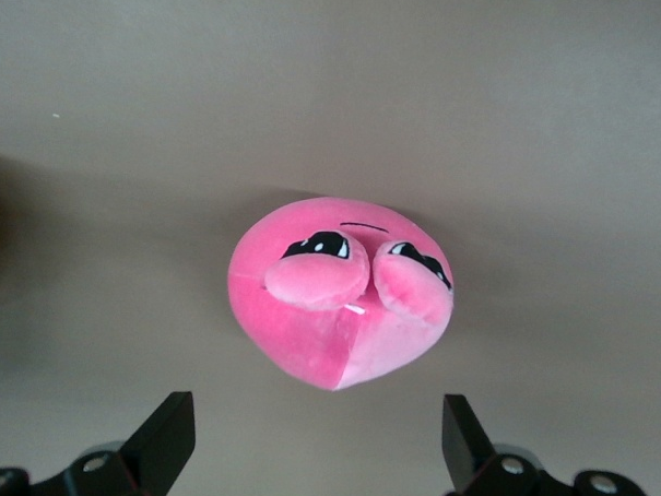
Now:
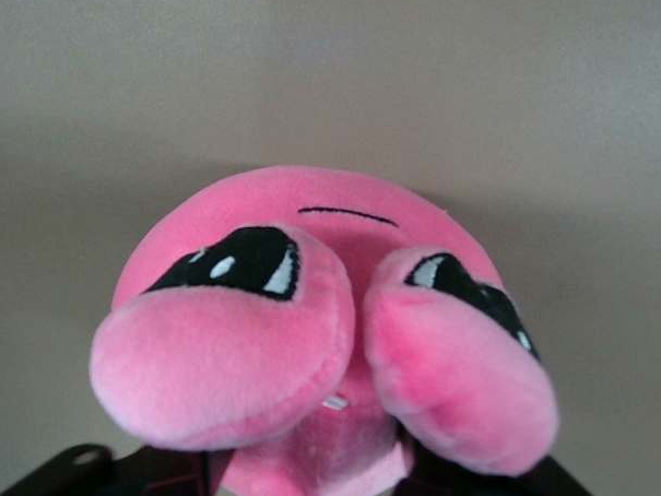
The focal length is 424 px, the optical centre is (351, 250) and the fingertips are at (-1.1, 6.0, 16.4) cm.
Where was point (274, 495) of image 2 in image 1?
[321, 367]
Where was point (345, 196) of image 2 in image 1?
[362, 216]
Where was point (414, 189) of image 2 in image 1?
[400, 209]
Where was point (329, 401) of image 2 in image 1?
[356, 309]
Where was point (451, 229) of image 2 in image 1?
[416, 233]
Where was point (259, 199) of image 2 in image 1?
[320, 217]
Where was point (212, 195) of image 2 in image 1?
[292, 213]
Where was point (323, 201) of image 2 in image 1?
[352, 219]
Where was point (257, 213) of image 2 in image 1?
[320, 224]
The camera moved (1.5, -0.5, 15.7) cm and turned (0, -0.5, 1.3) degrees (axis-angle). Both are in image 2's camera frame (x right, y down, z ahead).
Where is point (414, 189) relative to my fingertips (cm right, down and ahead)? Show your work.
Same point in image 1: (400, 209)
Lens distortion: small
With the camera's turn undone = (400, 209) rotated by (0, 0.5, -1.3) degrees = (403, 208)
Disparity in y = 208 - 189 = 19 px
Pixels from centre = 208 - 250 = -42 px
Depth = (focal length × move down - pixels from centre × move ahead) / disparity = (424 × (-0.5) - (-42) × 15.7) / 19 = (-212 - (-659.4)) / 19 = 447.4 / 19 = 23.5 cm
Right of the camera = (x - centre x) × depth / focal length = (414 - 351) × 23.5 / 424 = 3.5 cm
Down from the camera = (y - centre y) × depth / focal length = (189 - 250) × 23.5 / 424 = -3.4 cm
From the fingertips = (right, down, depth) - fingertips = (3.5, -3.4, 23.5) - (-1.1, 6.0, 16.4) = (4.6, -9.4, 7.1) cm
Between the fingers? no
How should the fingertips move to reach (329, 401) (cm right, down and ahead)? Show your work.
Same point in image 1: (356, 309)
Lens distortion: small
With the camera's turn undone = (356, 309) rotated by (0, 0.5, -1.3) degrees = (361, 309)
Disparity in y = 309 - 401 = -92 px
Pixels from centre = 309 - 250 = 59 px
Depth = (focal length × move down - pixels from centre × move ahead) / disparity = (424 × (-0.5) - 59 × 15.7) / (-92) = (-212 - 926.3) / (-92) = -1138.3 / (-92) = 12.4 cm
Right of the camera = (x - centre x) × depth / focal length = (329 - 351) × 12.4 / 424 = -0.6 cm
Down from the camera = (y - centre y) × depth / focal length = (401 - 250) × 12.4 / 424 = 4.4 cm
From the fingertips = (right, down, depth) - fingertips = (-0.6, 4.4, 12.4) - (-1.1, 6.0, 16.4) = (0.5, -1.6, -4.0) cm
Between the fingers? no
